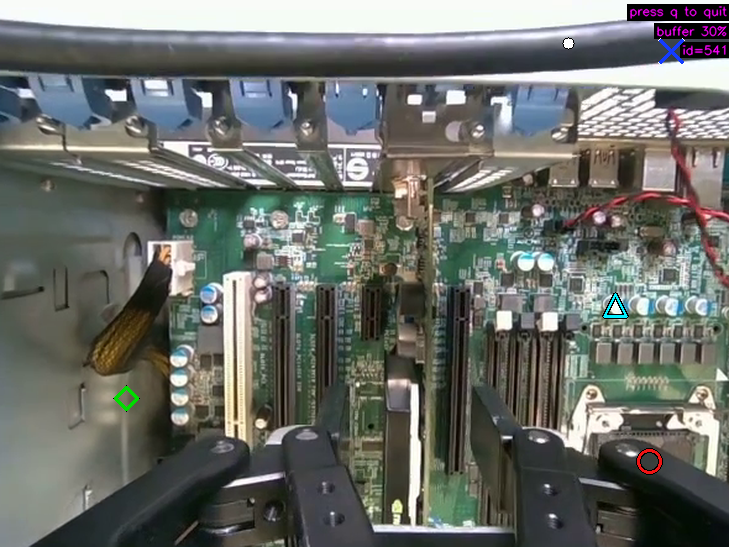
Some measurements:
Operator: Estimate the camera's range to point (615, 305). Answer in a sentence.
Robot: Point (615, 305) sits 22.4 cm from the camera.
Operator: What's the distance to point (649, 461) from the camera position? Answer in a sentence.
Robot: Point (649, 461) sits 9.5 cm from the camera.
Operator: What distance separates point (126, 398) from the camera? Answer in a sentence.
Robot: The depth of point (126, 398) is 20.9 cm.
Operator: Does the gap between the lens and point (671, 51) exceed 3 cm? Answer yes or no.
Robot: yes
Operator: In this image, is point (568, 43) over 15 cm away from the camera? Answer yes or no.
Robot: no
